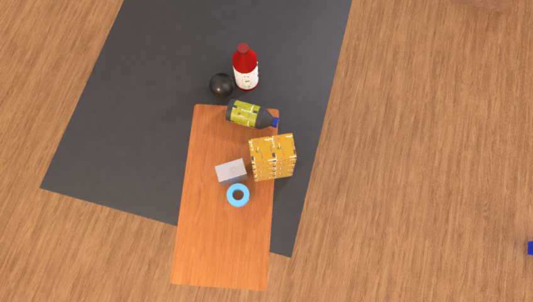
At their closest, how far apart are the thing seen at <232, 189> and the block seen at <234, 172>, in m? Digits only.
0.007

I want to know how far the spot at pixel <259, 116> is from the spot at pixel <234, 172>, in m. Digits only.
0.172

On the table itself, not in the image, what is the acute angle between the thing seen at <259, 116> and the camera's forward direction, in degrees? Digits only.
72

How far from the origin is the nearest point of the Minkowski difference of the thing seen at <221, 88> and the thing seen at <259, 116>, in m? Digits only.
0.018

